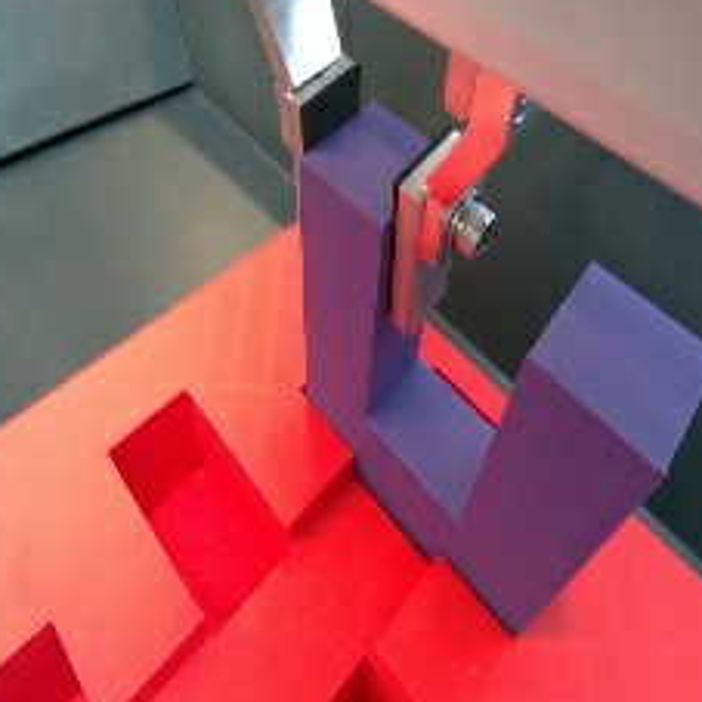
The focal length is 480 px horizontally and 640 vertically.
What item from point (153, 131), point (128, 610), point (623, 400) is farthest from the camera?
point (153, 131)

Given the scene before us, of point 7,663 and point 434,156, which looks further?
point 7,663

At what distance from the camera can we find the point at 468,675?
5.82 inches

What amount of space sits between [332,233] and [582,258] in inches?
6.49

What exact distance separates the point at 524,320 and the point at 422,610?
0.156 m

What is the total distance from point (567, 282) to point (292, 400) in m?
0.154

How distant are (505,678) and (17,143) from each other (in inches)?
15.47

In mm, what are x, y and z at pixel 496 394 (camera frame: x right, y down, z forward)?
(62, 14, 206)

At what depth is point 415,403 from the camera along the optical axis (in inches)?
6.84

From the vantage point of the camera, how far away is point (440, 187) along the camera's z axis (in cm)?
10.9

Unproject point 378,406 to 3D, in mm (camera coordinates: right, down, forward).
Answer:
(10, 15, 170)

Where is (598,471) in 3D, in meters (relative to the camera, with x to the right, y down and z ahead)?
(0.052, 0.019, 0.102)

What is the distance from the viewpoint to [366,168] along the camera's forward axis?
0.129 meters

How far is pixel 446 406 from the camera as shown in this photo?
0.573 ft

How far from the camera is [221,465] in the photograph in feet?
0.652

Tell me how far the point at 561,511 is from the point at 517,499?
0.040 ft

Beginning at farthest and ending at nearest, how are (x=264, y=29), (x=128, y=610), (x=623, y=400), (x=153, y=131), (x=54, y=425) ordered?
(x=153, y=131) → (x=54, y=425) → (x=128, y=610) → (x=264, y=29) → (x=623, y=400)

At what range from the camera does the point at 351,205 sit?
12.4 centimetres

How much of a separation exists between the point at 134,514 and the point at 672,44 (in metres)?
0.169

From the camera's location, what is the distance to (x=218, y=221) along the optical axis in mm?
329

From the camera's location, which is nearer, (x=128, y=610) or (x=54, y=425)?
(x=128, y=610)

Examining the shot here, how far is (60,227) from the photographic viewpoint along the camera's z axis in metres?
0.312

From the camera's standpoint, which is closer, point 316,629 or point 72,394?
point 316,629
